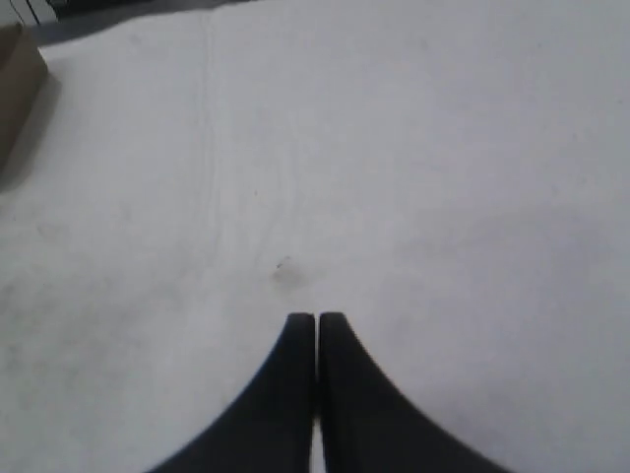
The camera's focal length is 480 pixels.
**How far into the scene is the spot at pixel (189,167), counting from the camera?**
11.9 inches

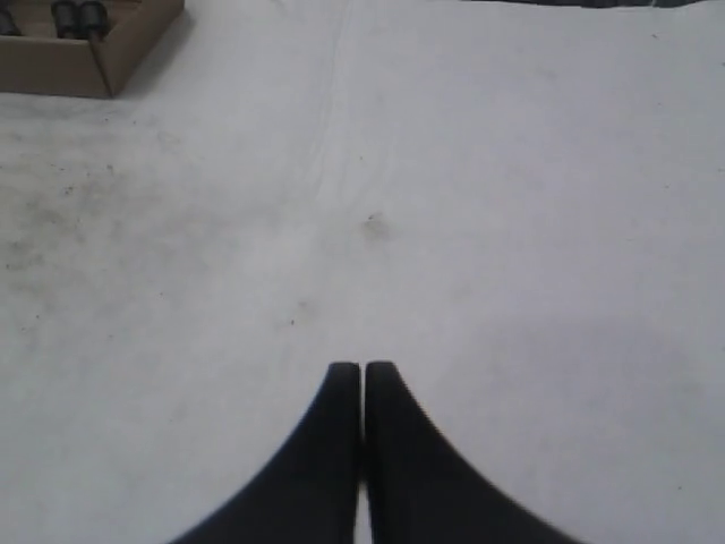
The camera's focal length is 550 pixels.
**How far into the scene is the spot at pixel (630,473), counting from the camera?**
8.4 inches

